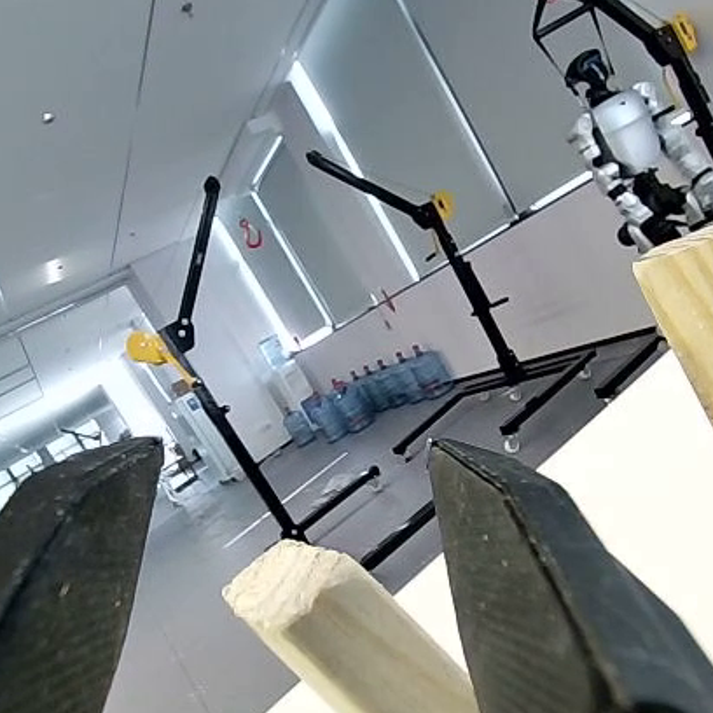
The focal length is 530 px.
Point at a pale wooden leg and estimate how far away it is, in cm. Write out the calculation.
Position in the image: (308, 598)
Opposite edges: (340, 710), (420, 629)
Span in pixels = sqrt((420 - 340)^2 + (710 - 629)^2) = 114 px
Physical span ≈ 2.1 cm
Distance = focal length * physical span / span in pixels = 530 * 2.1 / 114 = 9.8 cm
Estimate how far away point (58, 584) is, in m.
0.06
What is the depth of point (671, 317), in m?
0.20
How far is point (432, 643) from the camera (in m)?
0.10
